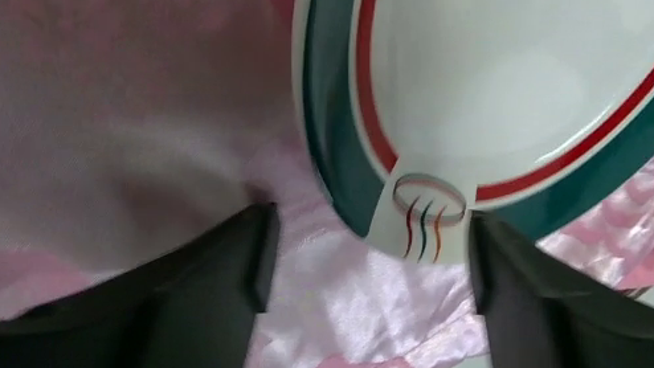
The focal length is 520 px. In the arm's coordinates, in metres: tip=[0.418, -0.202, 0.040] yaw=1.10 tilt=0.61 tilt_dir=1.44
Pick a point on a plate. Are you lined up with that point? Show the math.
Plate: pixel (520, 8)
Where the gripper would land if it went straight down: (365, 215)
Gap right in the picture ≈ 0.060 m
Gap up in the picture ≈ 0.046 m
Picture right, in the arm's axes = (cos(yaw), sin(yaw)) = (cos(1.10), sin(1.10)) = (0.454, 0.891)
Picture up, in the arm's axes = (-sin(yaw), cos(yaw)) = (-0.891, 0.454)
Move = gap right × picture right + gap up × picture up = 0.060 × (0.454, 0.891) + 0.046 × (-0.891, 0.454) = (-0.014, 0.074) m
Target = tip + move = (0.418, -0.202) + (-0.014, 0.074) = (0.404, -0.128) m
Distance to move = √((-0.014)² + 0.074²) = 0.075 m
Lined up (within 0.02 m)? 0.075 ≥ 0.02, so no
